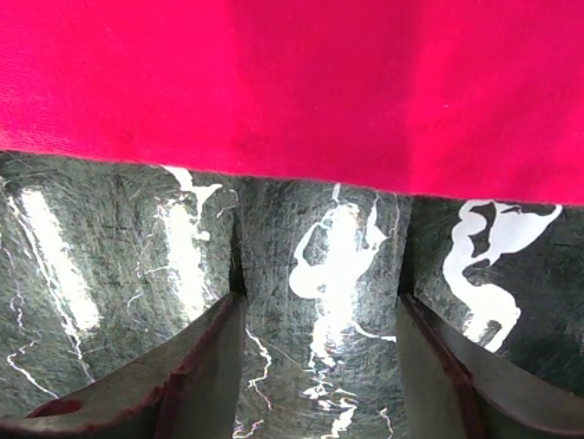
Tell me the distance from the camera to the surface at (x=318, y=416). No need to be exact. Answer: 19 cm
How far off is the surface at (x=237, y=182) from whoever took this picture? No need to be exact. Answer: 12 cm
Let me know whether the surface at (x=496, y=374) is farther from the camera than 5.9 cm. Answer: yes
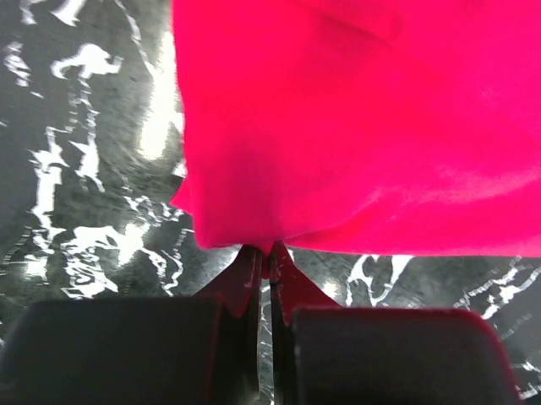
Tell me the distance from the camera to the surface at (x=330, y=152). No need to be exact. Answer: 12 cm
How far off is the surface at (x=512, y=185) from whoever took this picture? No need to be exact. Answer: 12 cm
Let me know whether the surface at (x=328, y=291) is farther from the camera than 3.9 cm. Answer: yes
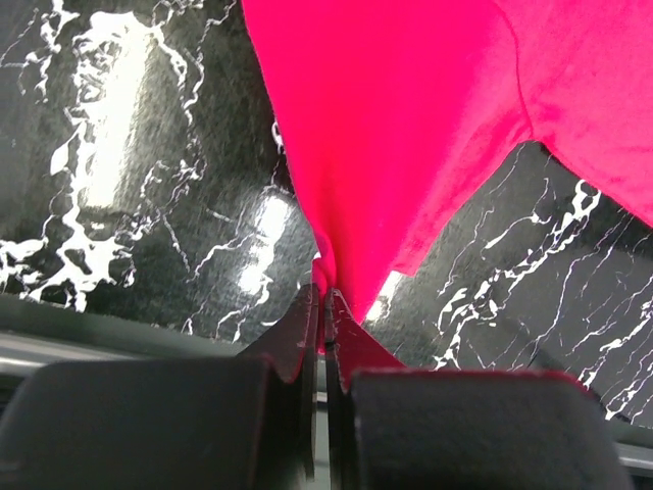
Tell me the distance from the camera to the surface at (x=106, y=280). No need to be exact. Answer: 22 cm
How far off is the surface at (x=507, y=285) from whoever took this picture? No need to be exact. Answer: 29 cm
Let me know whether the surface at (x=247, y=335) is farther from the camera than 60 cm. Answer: no
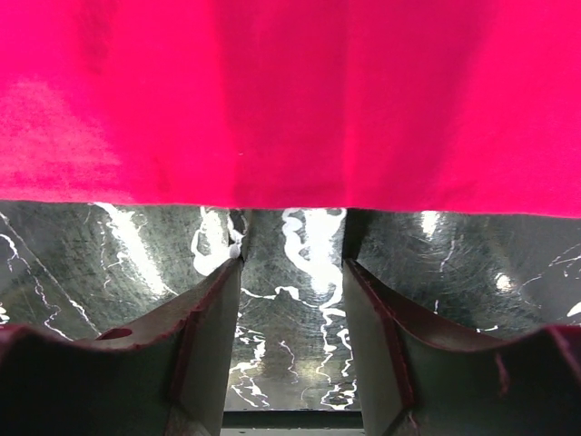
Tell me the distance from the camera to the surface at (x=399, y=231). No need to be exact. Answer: 14 cm
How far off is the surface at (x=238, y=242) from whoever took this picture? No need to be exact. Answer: 14 cm
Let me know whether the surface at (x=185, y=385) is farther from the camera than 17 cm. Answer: no
